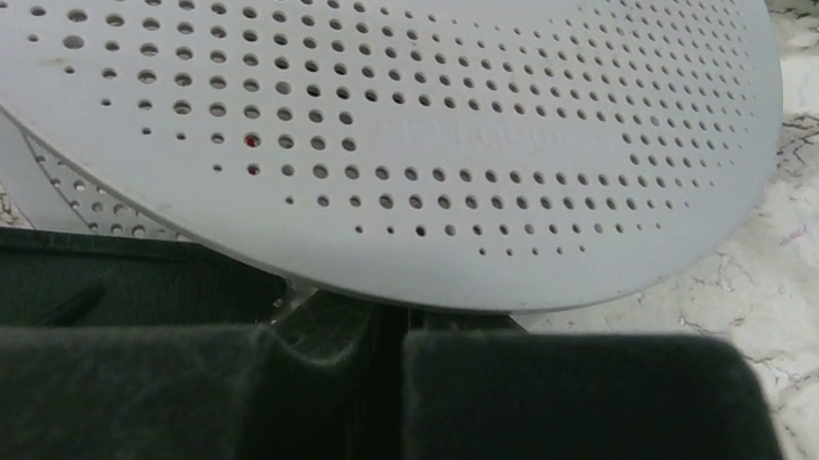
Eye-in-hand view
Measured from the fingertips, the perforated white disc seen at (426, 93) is 6.1 centimetres away.
